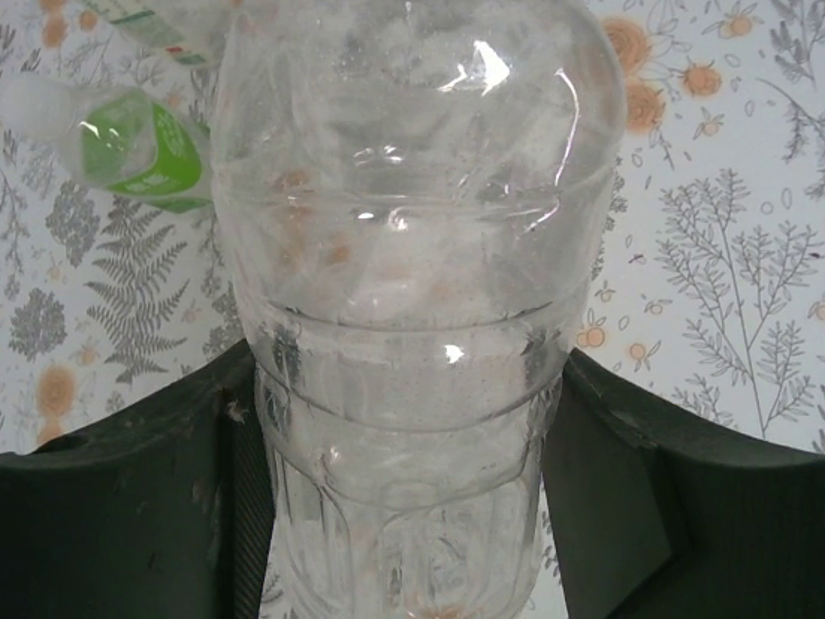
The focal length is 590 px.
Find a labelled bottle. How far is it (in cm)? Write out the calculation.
Location: (121, 144)
Edge pixels: (93, 186), (124, 87)
Size in pixels = √((124 - 93)² + (186 - 87)²) = 104 px
True size ≈ 6.0 cm
Depth = focal length × true size / size in pixels = 590 × 6.0 / 104 = 34.0 cm
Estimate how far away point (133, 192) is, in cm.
36.6
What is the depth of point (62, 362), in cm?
46.9
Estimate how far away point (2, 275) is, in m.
0.504
